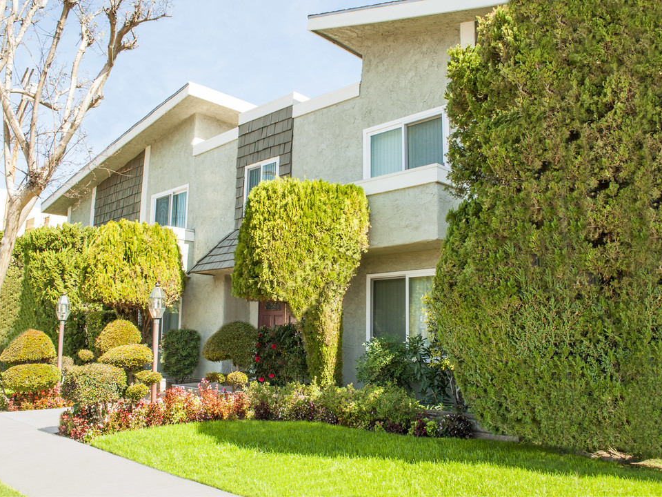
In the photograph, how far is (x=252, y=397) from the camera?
9182 mm

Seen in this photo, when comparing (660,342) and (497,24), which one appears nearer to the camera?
(660,342)

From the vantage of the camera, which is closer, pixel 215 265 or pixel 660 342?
pixel 660 342

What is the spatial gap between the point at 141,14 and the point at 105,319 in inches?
318

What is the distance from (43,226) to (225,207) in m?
5.48

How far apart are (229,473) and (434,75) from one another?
8348 millimetres

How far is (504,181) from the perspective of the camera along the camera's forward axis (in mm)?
6352

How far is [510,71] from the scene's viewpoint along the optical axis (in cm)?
633

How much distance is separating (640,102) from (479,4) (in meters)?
5.06

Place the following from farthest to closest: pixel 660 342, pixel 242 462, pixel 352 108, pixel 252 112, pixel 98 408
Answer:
pixel 252 112 > pixel 352 108 > pixel 98 408 > pixel 242 462 > pixel 660 342

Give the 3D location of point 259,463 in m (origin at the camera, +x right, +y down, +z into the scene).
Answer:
(-0.83, 2.50, 6.12)

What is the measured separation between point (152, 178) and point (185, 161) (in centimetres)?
197

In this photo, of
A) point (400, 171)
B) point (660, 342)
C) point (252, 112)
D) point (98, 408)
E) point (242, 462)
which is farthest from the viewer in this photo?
point (252, 112)

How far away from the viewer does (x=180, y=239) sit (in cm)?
1500

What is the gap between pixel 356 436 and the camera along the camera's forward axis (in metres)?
7.28

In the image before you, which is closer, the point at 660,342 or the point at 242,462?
the point at 660,342

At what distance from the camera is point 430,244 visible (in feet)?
32.3

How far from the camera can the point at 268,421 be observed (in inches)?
341

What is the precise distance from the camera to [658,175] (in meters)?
5.44

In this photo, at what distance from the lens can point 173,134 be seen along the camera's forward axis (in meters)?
17.5

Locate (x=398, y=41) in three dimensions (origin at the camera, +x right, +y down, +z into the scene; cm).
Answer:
(148, -449, 1135)

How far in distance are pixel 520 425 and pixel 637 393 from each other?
49.5 inches

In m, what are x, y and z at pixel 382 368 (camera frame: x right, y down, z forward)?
(0.93, 2.17, 9.50)
